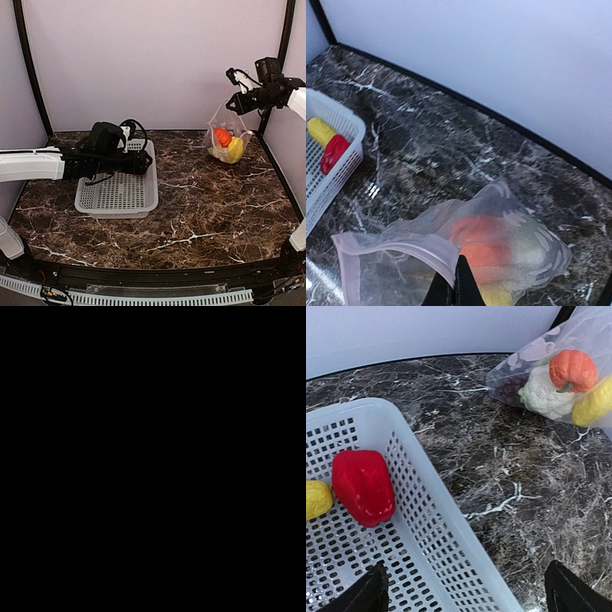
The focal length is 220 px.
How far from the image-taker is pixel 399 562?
24.2 cm

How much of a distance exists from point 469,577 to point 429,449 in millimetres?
213

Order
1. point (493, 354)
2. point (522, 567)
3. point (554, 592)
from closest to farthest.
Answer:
point (554, 592) → point (522, 567) → point (493, 354)

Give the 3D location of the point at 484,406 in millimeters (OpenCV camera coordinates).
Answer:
(51, -107, 434)

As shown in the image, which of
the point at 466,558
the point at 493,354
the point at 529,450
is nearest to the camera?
the point at 466,558

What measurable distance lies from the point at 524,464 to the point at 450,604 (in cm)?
26.2

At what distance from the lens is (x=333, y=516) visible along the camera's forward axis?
247mm

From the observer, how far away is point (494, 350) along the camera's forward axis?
0.596 meters

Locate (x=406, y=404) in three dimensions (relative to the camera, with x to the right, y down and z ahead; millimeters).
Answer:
(-97, -101, 386)

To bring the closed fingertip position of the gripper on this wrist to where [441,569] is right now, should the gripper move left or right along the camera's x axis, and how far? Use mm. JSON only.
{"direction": "left", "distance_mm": 23}

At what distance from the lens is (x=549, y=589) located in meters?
0.084

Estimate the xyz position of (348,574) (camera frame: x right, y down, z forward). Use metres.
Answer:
(-0.134, 0.139, 0.216)

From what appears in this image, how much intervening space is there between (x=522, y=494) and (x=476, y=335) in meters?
0.431

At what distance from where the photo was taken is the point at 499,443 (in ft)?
1.285

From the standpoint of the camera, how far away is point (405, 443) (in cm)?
22.1

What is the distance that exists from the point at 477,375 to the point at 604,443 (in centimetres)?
38.0

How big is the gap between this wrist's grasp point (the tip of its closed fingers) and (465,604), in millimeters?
149

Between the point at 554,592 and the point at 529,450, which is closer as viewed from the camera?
the point at 554,592

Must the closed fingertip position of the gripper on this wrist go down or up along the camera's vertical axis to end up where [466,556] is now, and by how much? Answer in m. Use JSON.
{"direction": "down", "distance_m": 0.031}

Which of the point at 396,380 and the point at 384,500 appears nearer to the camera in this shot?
the point at 384,500

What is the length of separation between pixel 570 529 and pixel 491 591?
0.237 meters

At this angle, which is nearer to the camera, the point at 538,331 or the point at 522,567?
the point at 522,567

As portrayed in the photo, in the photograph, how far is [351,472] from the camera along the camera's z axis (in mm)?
218

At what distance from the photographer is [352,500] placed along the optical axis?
21.3cm

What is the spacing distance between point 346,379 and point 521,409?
37.8 cm

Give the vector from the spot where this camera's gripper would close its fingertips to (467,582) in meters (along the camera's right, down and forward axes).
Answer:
(0.004, 0.064, 0.096)

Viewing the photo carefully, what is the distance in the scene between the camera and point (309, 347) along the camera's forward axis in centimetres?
32.5
